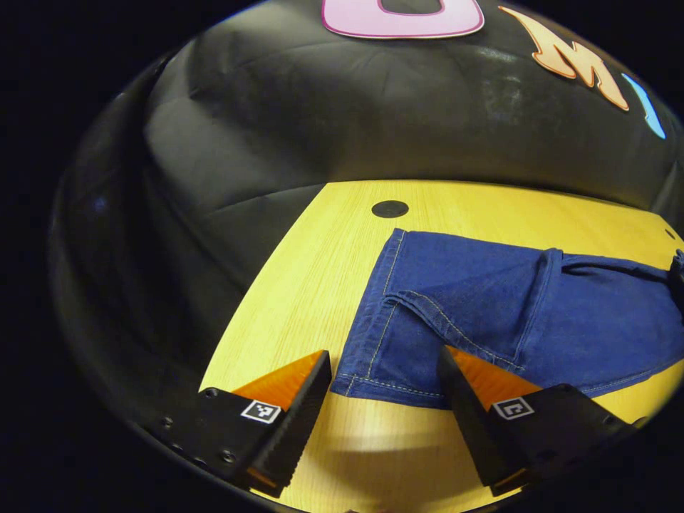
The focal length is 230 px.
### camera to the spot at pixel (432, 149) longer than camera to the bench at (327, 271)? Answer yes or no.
yes

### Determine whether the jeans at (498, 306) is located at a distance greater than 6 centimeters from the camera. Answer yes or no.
yes

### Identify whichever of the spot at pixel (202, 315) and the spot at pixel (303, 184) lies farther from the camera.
spot at pixel (202, 315)

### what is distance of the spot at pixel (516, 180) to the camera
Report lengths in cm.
26.6

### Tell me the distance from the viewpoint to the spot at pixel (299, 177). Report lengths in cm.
34.6

